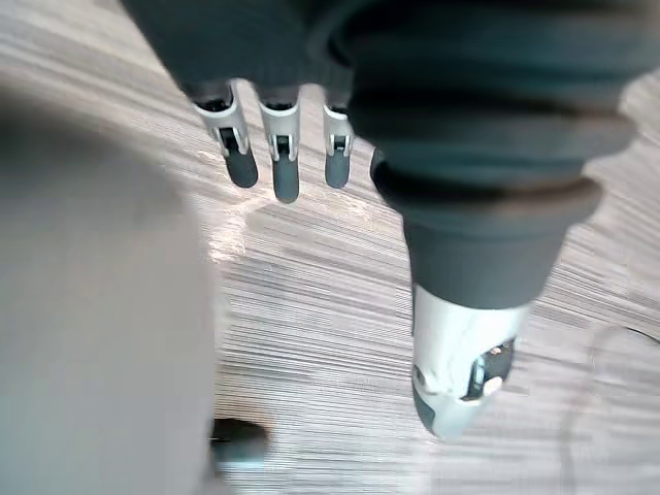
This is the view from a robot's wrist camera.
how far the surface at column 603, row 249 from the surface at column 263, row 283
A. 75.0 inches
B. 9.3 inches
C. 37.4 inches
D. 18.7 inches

C

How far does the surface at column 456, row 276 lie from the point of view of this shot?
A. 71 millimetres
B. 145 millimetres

A

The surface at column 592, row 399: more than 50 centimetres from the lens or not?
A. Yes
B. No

A

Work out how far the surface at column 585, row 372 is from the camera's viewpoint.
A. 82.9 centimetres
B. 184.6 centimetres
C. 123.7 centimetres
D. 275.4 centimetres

A

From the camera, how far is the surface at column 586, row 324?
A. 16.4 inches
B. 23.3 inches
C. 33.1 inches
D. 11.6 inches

C

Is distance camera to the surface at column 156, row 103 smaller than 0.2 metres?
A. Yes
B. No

B

